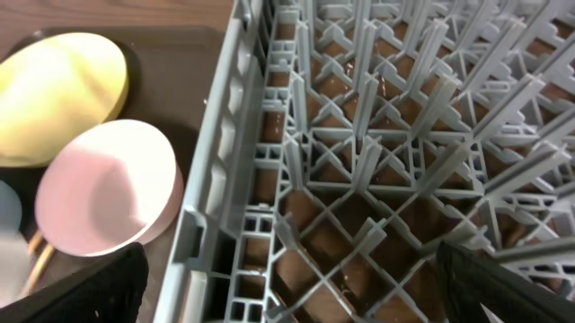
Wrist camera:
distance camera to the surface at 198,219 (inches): 7.1
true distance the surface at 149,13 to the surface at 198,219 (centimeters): 34.9
